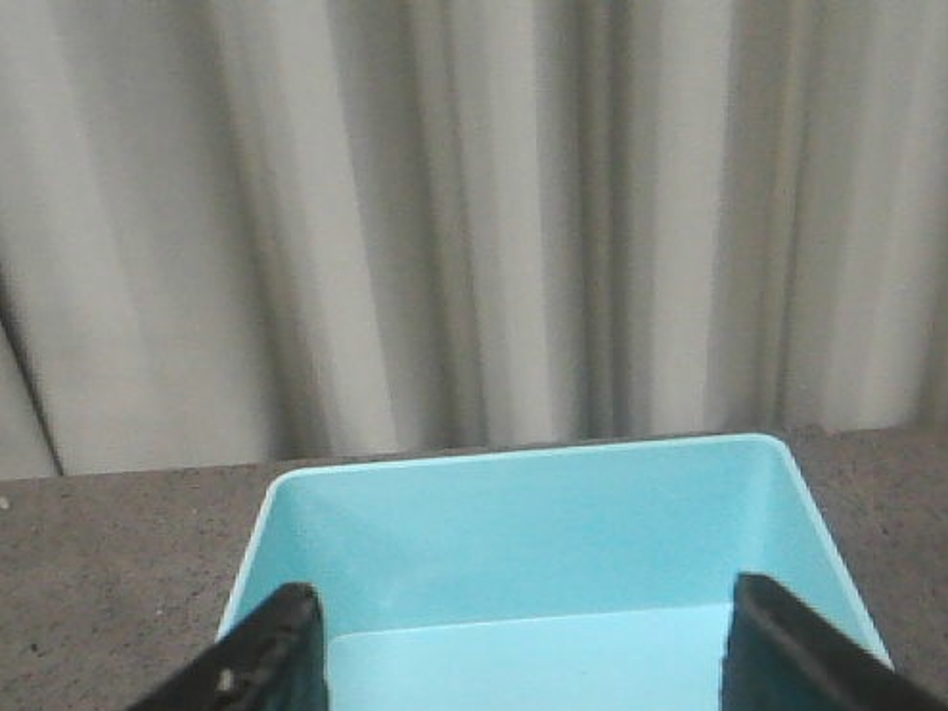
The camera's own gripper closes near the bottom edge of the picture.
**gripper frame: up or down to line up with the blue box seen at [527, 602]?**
Down.

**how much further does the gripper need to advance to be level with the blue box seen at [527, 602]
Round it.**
~13 in.

